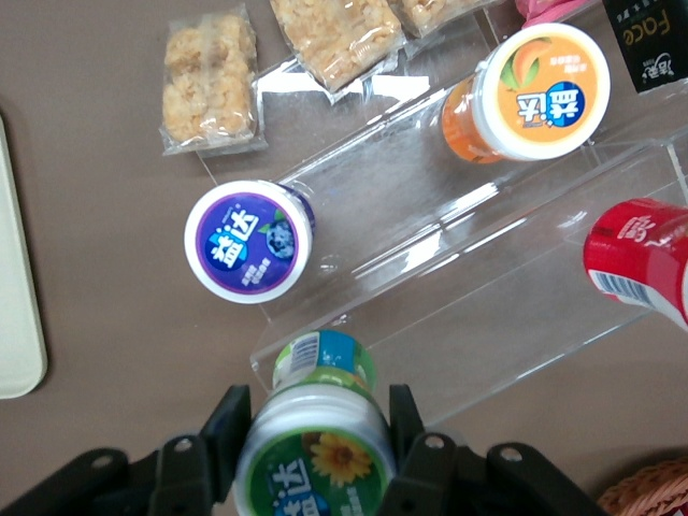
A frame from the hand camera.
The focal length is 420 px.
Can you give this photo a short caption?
Robot gripper near snacks and a clear rack
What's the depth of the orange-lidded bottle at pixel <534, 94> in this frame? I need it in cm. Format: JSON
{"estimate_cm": 17.2}
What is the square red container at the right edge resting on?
It's cylindrical, not square, and rests on the clear rack.
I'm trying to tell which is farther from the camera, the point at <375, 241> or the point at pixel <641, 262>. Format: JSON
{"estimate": "point at <375, 241>"}
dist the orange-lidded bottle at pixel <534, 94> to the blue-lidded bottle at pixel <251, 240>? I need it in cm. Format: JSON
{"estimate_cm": 13.5}
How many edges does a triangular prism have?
Nine
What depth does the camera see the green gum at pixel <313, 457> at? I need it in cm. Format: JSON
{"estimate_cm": 12.9}
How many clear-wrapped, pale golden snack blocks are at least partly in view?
Three
